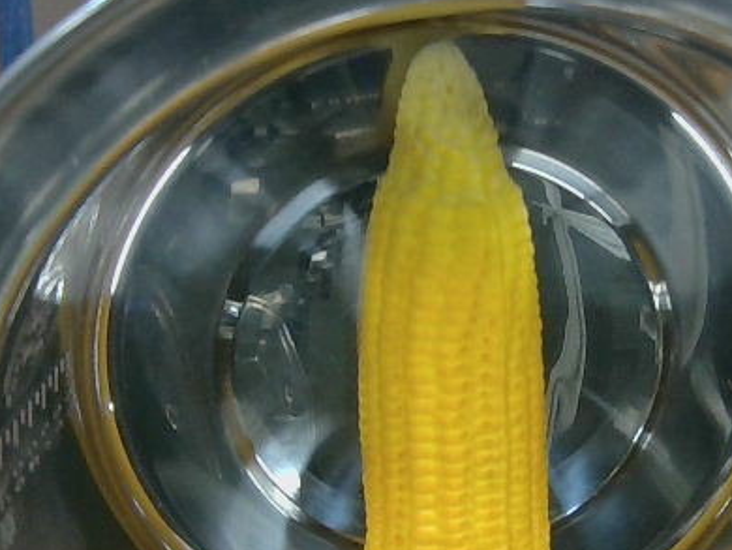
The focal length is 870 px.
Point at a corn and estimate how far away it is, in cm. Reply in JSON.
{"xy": [453, 413], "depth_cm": 20.3}
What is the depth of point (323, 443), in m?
0.266
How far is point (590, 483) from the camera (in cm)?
27.0
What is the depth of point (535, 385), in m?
0.215
